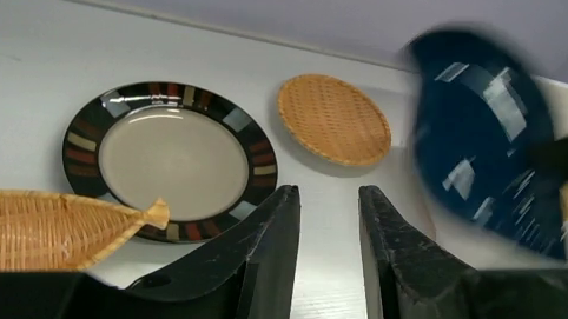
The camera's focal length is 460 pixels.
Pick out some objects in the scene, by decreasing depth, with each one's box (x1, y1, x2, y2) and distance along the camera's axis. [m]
1. wicker basket: [278, 74, 391, 166]; 0.670 m
2. plate with patterned rim: [62, 81, 278, 242]; 0.525 m

